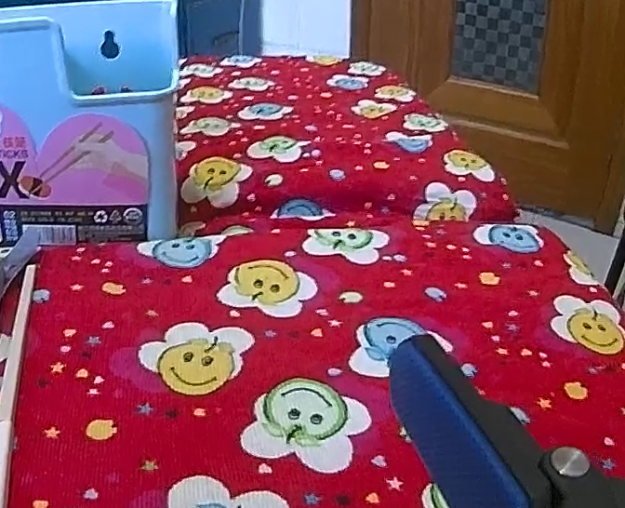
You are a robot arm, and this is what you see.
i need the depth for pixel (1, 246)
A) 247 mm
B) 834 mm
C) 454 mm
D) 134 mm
A
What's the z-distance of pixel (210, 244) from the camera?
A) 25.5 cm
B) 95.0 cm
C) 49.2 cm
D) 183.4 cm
A
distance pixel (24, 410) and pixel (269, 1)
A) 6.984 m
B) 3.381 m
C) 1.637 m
C
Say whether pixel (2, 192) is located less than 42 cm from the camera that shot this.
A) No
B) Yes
B
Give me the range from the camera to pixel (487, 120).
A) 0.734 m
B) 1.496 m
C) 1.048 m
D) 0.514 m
B
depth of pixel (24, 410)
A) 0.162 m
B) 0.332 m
A
